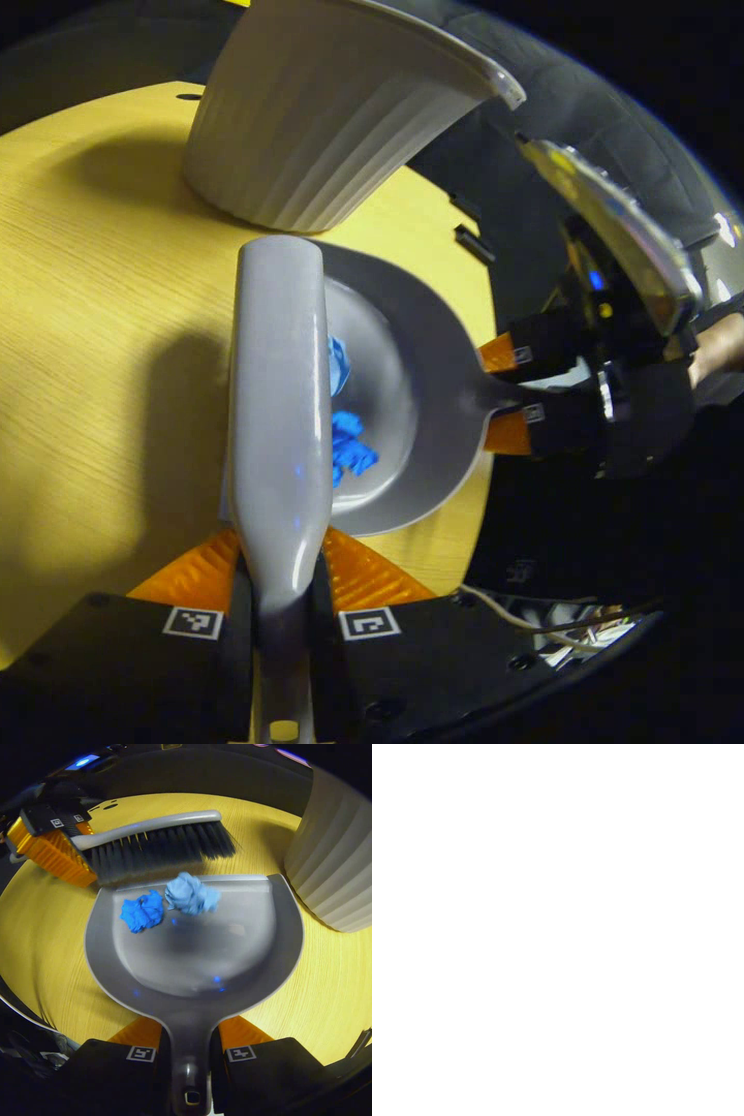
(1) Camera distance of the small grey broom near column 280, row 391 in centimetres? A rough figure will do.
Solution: 11
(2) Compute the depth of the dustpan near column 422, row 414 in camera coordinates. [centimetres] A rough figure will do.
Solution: 25
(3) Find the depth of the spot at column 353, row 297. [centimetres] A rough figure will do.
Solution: 25
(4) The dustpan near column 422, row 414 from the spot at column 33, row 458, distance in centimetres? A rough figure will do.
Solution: 27
